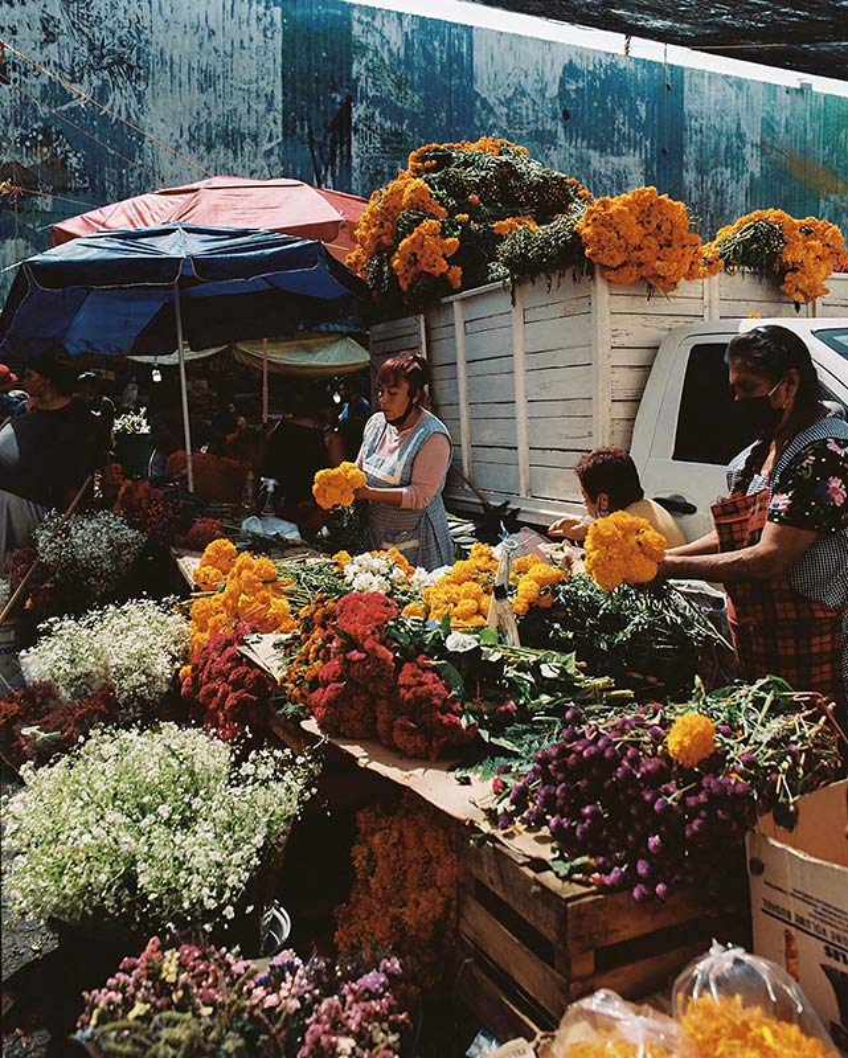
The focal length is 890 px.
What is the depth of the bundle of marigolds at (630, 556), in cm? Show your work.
Edge pixels: (583, 549), (666, 549)
Physical size ≈ 24.6 cm
Size in the image = 666 - 583 = 83 px
Distance = focal length * physical size / size in the image = 890 * 24.6 / 83 = 263.8 cm
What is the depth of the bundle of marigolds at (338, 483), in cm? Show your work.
Edge pixels: (312, 485), (365, 485)
Physical size ≈ 25.0 cm
Size in the image = 365 - 312 = 53 px
Distance = focal length * physical size / size in the image = 890 * 25.0 / 53 = 419.8 cm
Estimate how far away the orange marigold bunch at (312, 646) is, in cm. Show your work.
Edge pixels: (325, 597), (287, 700)
Physical size ≈ 36.8 cm
Size in the image = sqrt((325 - 287)^2 + (700 - 597)^2) = 110 px
Distance = focal length * physical size / size in the image = 890 * 36.8 / 110 = 297.7 cm
